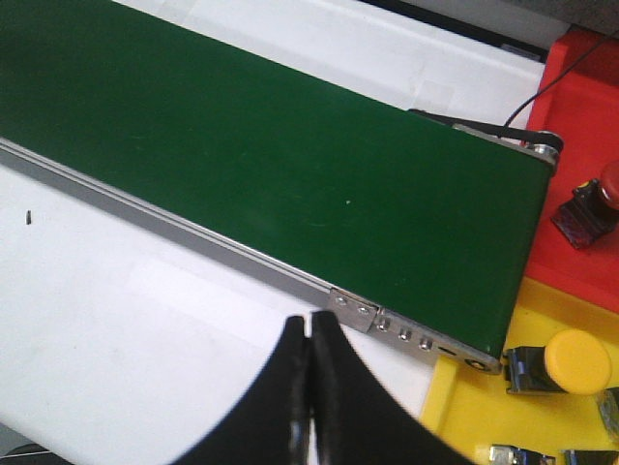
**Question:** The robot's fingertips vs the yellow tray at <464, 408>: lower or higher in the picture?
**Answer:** higher

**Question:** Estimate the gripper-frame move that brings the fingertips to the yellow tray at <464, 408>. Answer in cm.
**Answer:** 11.0 cm right, then 17.1 cm down, then 17.0 cm forward

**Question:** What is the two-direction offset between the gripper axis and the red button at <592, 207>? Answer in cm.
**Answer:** 20.8 cm right, then 4.2 cm down

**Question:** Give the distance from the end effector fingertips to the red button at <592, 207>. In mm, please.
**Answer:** 314 mm

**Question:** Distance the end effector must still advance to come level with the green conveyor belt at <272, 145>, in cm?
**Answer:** 24.5 cm

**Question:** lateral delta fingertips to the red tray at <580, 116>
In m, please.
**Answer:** 0.252 m right

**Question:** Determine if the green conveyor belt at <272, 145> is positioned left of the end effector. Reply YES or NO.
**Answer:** YES

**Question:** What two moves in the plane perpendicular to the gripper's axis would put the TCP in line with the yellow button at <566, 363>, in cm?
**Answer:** 14.8 cm right, then 10.3 cm down

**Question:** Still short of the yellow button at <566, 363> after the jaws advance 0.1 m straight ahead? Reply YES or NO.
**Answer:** YES

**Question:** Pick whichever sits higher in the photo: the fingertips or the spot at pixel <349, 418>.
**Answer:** the fingertips

